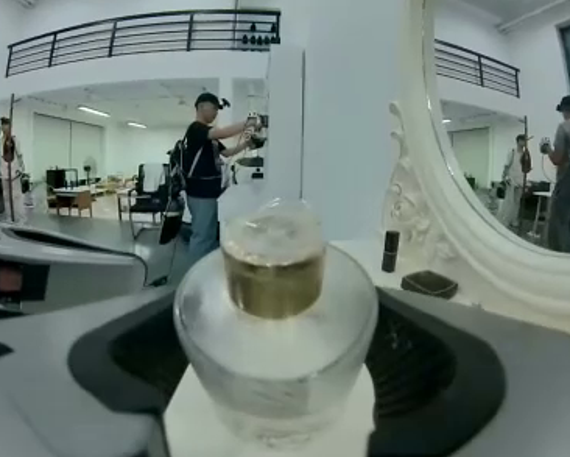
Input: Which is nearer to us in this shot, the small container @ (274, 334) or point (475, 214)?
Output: the small container @ (274, 334)
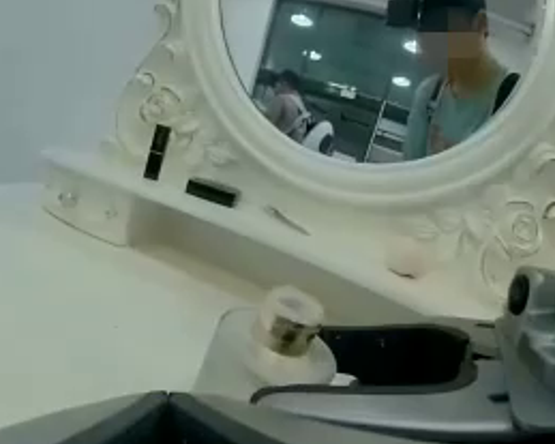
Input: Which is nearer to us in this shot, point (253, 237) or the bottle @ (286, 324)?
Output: the bottle @ (286, 324)
